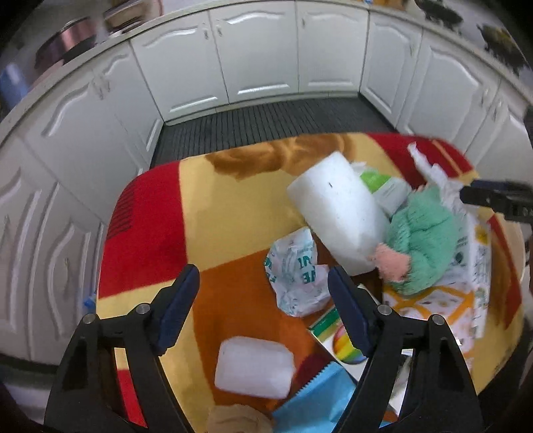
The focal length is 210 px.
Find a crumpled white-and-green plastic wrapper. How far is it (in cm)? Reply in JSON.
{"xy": [296, 279], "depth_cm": 13.6}
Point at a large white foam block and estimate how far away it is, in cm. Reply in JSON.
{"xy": [336, 216], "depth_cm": 13.1}
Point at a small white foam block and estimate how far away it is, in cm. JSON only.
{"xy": [255, 366], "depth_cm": 8.5}
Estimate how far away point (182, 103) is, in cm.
106.4
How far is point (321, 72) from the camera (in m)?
1.01
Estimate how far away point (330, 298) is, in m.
0.14
